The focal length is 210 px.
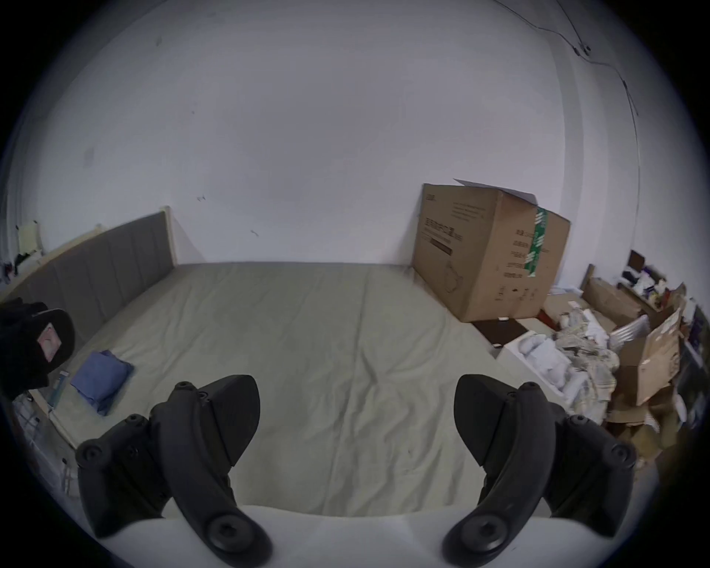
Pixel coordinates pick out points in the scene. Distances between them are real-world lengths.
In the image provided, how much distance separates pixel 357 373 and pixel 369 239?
0.835 meters

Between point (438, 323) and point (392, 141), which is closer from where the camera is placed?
point (438, 323)

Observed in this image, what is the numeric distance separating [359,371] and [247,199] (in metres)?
1.019

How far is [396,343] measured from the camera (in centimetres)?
60.2

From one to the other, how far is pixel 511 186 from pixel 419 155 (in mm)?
744

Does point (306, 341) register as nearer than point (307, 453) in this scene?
No

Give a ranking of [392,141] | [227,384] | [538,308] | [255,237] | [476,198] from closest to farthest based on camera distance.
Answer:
[227,384] < [476,198] < [538,308] < [392,141] < [255,237]

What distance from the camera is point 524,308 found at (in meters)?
0.748

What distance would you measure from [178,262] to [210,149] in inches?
28.70

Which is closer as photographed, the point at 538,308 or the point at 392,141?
the point at 538,308

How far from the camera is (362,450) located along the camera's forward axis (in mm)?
312

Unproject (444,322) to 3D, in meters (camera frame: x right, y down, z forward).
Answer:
(0.329, 0.138, 0.718)

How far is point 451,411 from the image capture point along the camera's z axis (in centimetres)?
39.1

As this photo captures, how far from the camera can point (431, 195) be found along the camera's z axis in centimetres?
98.9

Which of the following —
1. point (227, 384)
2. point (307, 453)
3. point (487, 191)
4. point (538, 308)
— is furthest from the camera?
point (538, 308)

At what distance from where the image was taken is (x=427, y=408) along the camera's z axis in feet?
1.323

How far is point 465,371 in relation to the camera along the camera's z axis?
1.651ft

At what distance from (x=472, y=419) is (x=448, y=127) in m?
1.364

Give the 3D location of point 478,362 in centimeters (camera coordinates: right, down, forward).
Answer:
(36.9, 23.4, 53.3)

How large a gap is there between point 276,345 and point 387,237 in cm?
87.3

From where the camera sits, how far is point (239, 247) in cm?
108.3

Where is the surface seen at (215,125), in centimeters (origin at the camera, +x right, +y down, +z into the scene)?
(-75.8, -86.3, 75.2)

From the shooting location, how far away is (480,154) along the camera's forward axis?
98.6cm
